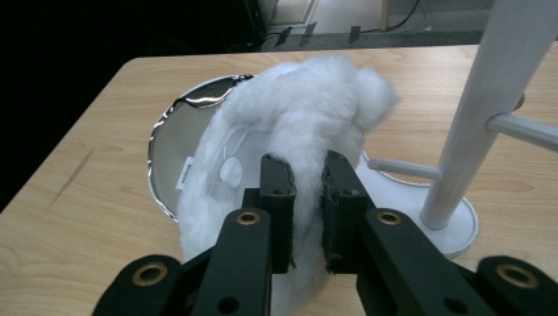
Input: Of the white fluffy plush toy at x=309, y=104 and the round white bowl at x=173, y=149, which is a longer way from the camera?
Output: The round white bowl.
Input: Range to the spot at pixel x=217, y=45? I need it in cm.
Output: 138.0 centimetres.
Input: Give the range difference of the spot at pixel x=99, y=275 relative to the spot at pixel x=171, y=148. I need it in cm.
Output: 4.2 centimetres.
